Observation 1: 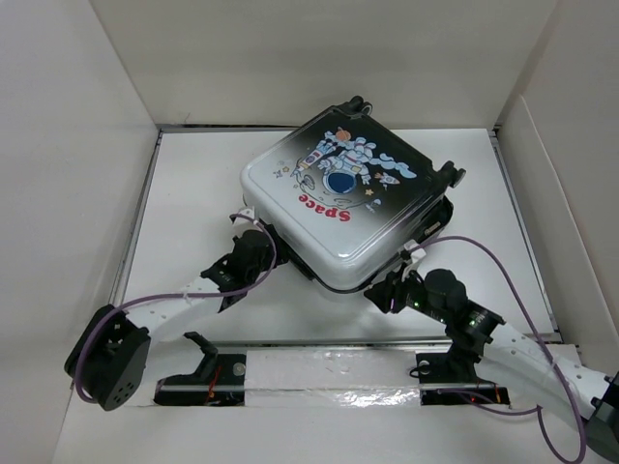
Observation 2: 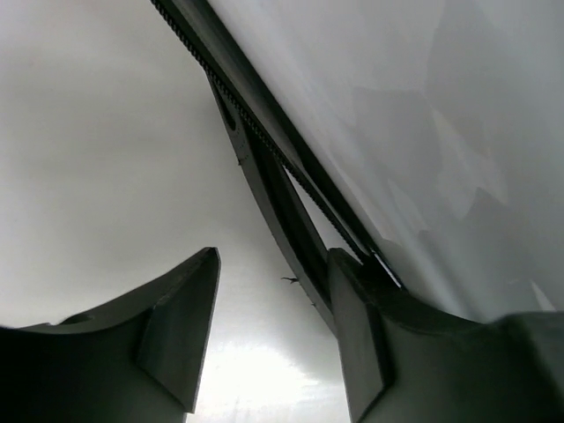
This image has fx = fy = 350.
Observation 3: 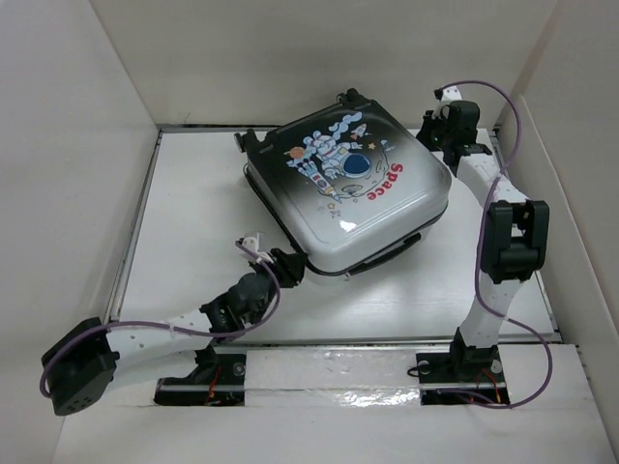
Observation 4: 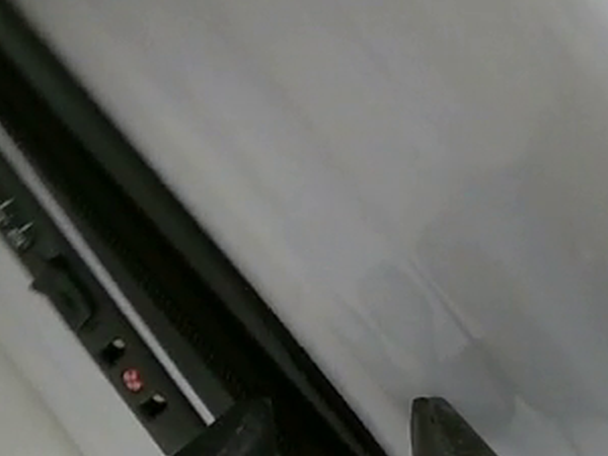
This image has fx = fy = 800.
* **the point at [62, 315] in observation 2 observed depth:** 17.2 centimeters
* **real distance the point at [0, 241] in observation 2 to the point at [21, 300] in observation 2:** 3.0 centimeters
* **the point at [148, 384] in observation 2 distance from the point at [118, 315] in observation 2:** 1.6 centimeters
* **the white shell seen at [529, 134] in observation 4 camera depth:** 11.5 centimeters
